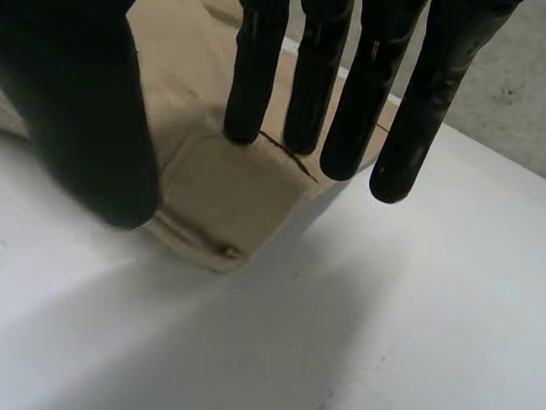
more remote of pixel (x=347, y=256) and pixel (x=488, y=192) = Pixel (x=488, y=192).
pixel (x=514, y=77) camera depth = 54.7 centimetres.
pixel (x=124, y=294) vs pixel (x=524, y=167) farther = Pixel (x=524, y=167).
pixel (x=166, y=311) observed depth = 13.7 centimetres.
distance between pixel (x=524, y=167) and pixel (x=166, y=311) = 59.1 centimetres.
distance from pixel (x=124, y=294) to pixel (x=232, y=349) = 4.2 centimetres.
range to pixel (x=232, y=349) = 13.4 centimetres.
